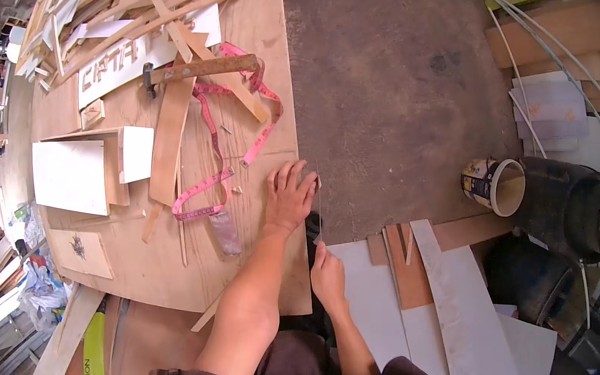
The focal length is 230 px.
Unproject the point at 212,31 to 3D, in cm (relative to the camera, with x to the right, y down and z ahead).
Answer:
(-19.7, -35.2, 41.5)

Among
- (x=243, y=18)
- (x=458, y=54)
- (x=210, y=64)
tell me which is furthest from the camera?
(x=458, y=54)

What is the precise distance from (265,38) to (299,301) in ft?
2.122

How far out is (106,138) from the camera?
1.398ft

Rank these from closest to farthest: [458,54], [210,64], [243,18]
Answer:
[210,64], [243,18], [458,54]

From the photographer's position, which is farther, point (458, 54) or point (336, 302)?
point (458, 54)

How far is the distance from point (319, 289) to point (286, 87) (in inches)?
16.76

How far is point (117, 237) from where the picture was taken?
0.533m

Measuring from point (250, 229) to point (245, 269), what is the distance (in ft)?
0.728

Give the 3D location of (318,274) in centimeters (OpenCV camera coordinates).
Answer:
(3.7, 17.3, 44.0)

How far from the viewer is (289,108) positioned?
0.483 metres

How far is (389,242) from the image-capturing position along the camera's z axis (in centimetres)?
124.0

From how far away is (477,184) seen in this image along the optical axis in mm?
1070

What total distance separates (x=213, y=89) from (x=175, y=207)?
28.8cm

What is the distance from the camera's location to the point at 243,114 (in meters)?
0.487

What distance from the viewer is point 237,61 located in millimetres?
359

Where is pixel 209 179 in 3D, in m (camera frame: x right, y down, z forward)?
(-0.207, -0.017, 0.507)

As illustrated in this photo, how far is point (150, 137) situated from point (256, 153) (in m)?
0.272

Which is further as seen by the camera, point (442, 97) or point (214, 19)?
point (442, 97)

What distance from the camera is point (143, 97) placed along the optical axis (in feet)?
1.530

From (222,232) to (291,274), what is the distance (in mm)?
196

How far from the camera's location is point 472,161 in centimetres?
117.1

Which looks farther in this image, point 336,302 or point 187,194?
point 187,194
